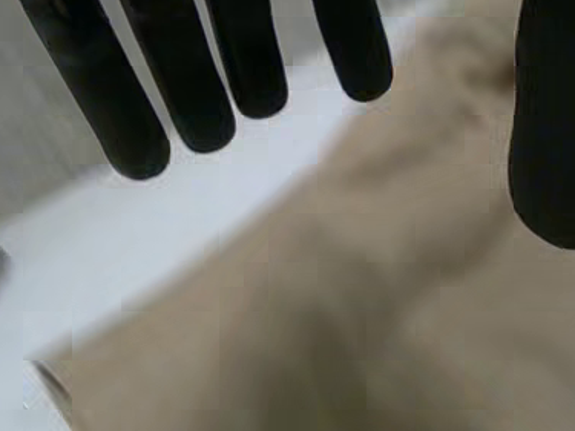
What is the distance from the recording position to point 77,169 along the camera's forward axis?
755 mm

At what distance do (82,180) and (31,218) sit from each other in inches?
3.27

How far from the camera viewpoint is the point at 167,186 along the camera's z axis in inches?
24.07

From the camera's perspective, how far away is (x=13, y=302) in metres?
0.494

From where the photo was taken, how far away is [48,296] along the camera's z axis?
1.567 ft

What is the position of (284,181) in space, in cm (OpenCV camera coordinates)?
(-0.2, -2.8, 49.9)

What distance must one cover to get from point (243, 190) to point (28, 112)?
13.53 inches

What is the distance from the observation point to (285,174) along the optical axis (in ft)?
1.689

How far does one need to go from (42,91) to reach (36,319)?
0.362m

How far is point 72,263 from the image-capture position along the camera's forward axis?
52.1 centimetres

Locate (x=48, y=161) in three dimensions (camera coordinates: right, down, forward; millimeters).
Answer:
(-286, -65, 735)

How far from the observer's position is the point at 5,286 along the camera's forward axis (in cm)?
53.1

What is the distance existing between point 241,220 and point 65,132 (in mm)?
373

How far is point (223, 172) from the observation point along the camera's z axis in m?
0.579

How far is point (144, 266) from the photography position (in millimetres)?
460

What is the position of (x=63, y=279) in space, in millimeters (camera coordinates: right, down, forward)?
(-180, 52, 497)

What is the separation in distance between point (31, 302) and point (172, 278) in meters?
0.146

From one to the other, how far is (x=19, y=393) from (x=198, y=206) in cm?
20.9
